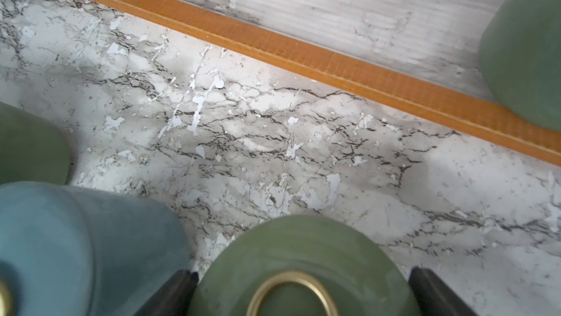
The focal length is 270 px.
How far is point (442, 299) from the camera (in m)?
0.079
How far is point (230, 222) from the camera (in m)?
0.166
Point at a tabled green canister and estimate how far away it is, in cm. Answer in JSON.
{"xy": [301, 249], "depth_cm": 7.9}
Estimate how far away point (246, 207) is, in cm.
16.8
